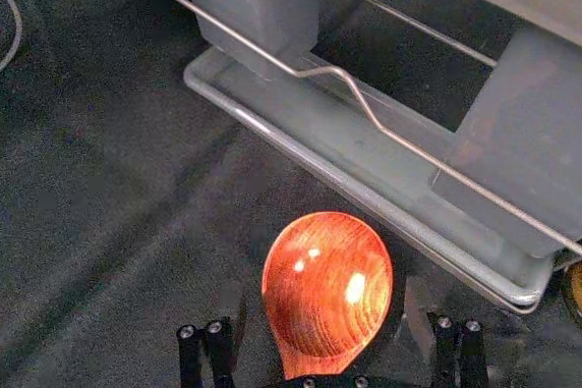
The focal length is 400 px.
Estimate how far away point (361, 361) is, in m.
0.197
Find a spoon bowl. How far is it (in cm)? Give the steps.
Pixel: (327, 281)
Opposite edges: (262, 303), (393, 282)
Size in pixels = sqrt((393 - 262)^2 + (303 - 282)^2) = 133 px
Physical size: about 6.1 cm
Depth = focal length * physical size / size in pixels = 400 * 6.1 / 133 = 18.3 cm
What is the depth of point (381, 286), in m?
0.186
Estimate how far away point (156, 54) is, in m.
0.282
